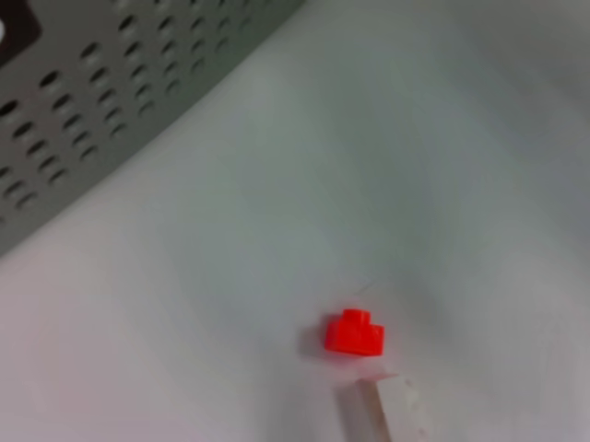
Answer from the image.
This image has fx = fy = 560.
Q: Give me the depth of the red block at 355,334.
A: about 180 millimetres
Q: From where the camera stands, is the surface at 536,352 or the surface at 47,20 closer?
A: the surface at 47,20
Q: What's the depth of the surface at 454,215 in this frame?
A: about 207 millimetres
